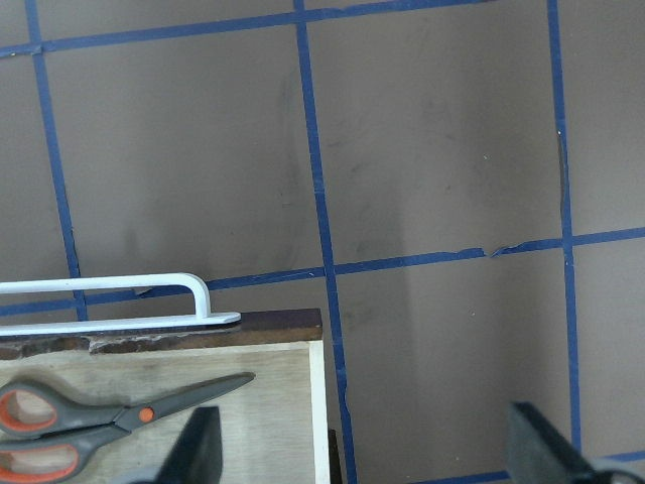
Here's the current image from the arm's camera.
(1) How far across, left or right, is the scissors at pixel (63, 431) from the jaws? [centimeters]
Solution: Left: 19.6 cm
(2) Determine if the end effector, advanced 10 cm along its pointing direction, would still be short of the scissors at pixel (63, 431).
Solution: Yes
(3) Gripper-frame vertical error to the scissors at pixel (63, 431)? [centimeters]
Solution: Down: 9.0 cm
